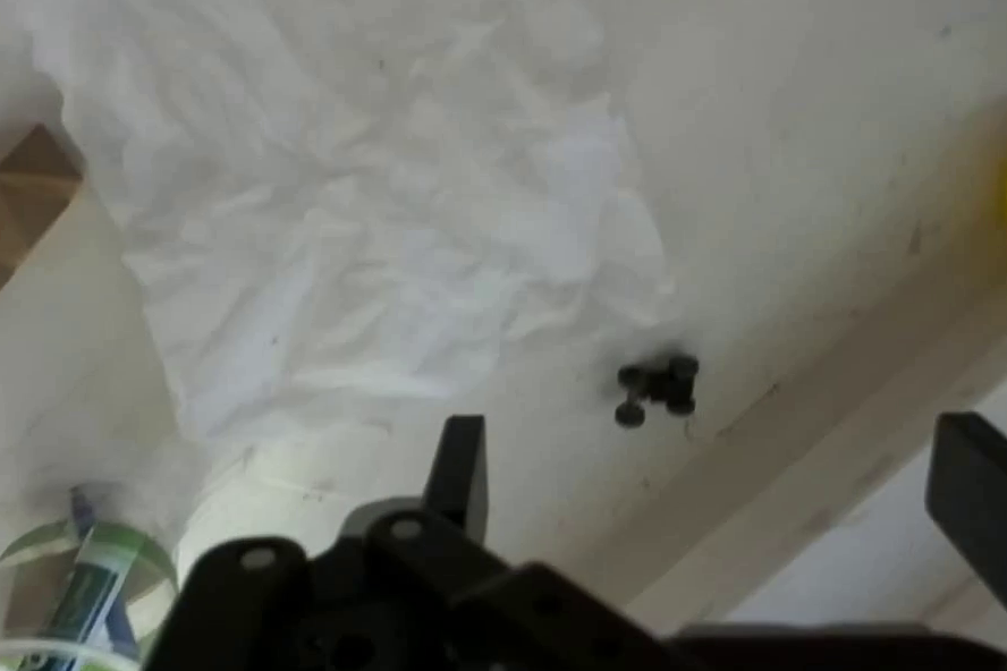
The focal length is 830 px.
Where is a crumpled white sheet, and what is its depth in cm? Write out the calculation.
Position in the image: (371, 183)
Opposite edges: (95, 192), (609, 70)
Size in pixels = √((609 - 95)² + (192 - 70)²) = 528 px
Real size ≈ 18.6 cm
Depth = focal length · real size / size in pixels = 830 · 18.6 / 528 = 29.2 cm
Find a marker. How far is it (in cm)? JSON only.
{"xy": [72, 613], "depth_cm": 30.8}
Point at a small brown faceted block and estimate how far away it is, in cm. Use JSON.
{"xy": [8, 223], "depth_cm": 26.6}
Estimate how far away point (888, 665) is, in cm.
9.1
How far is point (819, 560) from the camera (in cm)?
40.7
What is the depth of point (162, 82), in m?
0.273
